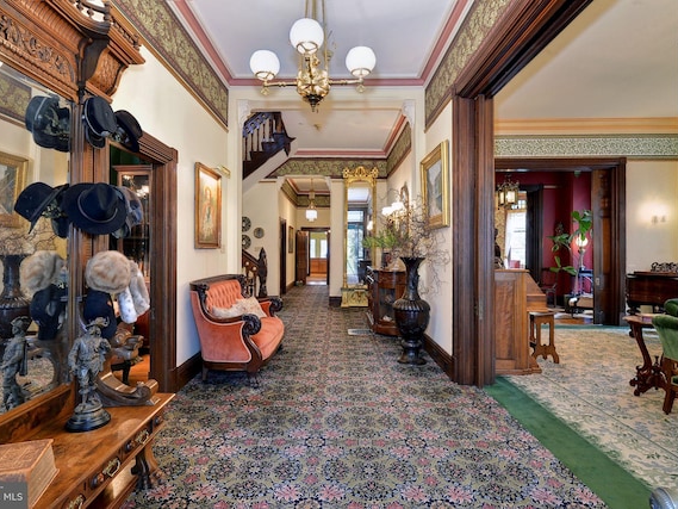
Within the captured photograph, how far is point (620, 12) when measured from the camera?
3431 mm

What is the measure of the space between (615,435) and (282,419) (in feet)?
7.98

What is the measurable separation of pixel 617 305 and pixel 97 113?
8.08m

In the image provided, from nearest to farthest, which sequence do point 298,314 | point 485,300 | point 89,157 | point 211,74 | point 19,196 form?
point 19,196
point 89,157
point 485,300
point 211,74
point 298,314

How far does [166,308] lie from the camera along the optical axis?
3154 mm

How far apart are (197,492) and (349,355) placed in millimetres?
2768

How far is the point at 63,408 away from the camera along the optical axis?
5.35ft

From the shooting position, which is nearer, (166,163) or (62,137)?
(62,137)

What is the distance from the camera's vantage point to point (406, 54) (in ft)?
13.8

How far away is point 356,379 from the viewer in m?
3.67

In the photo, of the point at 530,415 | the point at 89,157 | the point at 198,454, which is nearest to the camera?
the point at 89,157

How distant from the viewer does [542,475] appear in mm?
2117

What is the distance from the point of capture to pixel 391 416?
2839 millimetres

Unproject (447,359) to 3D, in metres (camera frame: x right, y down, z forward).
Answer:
(1.16, 1.12, 3.85)

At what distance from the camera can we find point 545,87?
4964 millimetres

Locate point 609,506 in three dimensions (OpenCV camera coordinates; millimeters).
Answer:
(1387, 1291, 1873)

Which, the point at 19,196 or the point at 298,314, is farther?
the point at 298,314

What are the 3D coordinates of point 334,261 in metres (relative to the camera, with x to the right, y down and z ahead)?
(-0.12, 0.17, 8.71)

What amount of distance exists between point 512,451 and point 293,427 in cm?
150

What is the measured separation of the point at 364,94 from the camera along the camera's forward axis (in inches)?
189

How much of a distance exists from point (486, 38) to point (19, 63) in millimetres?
3039

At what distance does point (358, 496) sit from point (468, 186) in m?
2.86

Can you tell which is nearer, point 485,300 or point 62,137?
point 62,137
